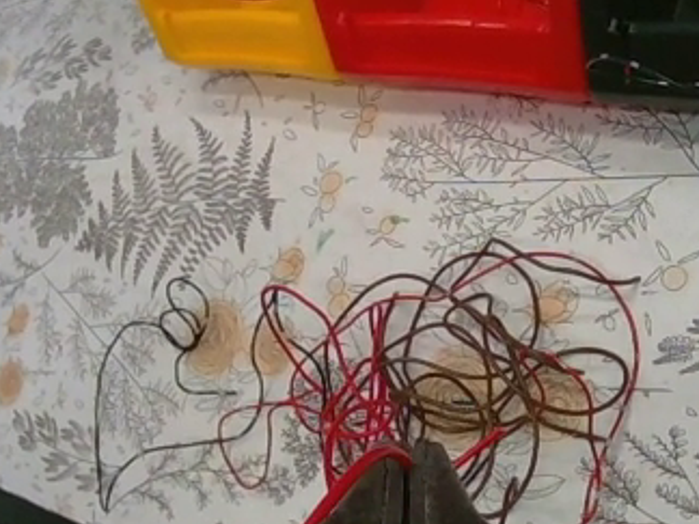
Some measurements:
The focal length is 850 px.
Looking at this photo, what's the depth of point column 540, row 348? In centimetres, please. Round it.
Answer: about 32 cm
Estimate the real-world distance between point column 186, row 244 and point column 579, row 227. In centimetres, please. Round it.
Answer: about 22 cm
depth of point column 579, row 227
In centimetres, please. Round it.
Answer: about 33 cm
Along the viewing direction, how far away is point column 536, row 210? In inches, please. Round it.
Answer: about 13 in
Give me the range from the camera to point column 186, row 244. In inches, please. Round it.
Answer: about 18 in
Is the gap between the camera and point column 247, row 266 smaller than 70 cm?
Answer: yes
